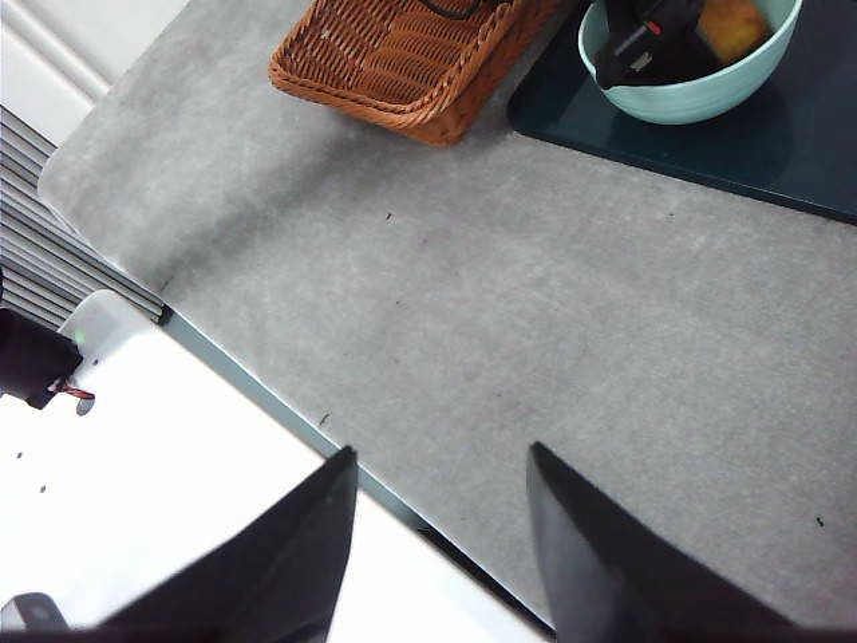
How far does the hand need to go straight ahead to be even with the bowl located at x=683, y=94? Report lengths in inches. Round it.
about 9in
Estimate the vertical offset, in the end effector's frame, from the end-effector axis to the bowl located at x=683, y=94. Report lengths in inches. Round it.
3in up
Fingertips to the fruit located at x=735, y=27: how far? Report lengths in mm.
about 329mm
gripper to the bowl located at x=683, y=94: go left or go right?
right
